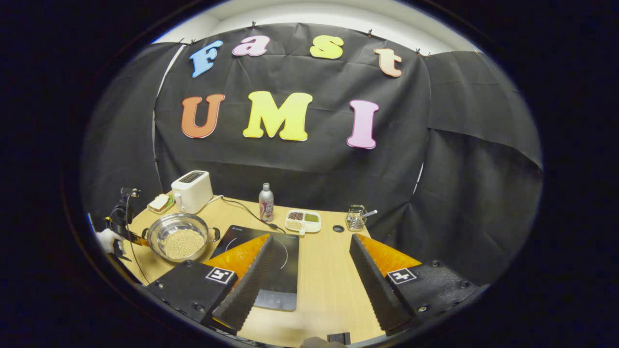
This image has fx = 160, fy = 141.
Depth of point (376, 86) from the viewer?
70.6 cm

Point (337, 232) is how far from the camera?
62.8 cm

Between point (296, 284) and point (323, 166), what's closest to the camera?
point (296, 284)

